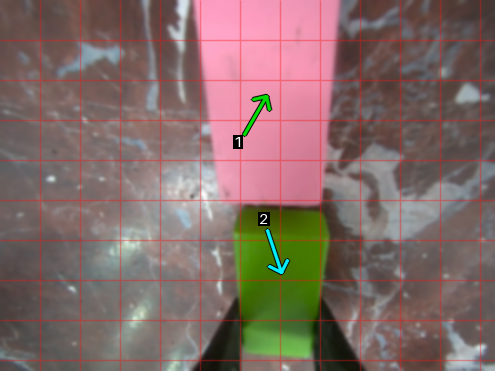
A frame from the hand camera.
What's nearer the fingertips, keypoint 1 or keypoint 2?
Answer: keypoint 2
